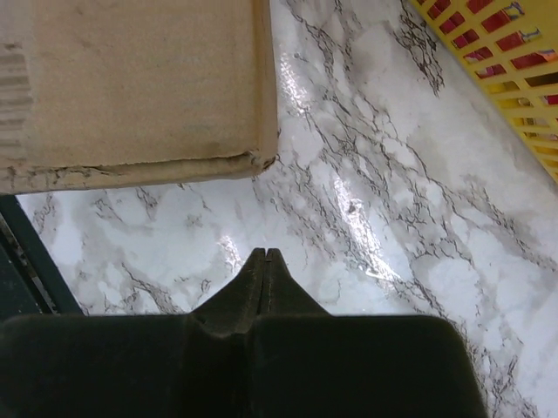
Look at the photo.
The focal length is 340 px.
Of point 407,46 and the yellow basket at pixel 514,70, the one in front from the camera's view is the yellow basket at pixel 514,70.
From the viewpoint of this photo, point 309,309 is 83 millimetres away.
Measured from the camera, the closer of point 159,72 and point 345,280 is point 159,72.
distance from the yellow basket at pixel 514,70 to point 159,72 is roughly 217 millimetres
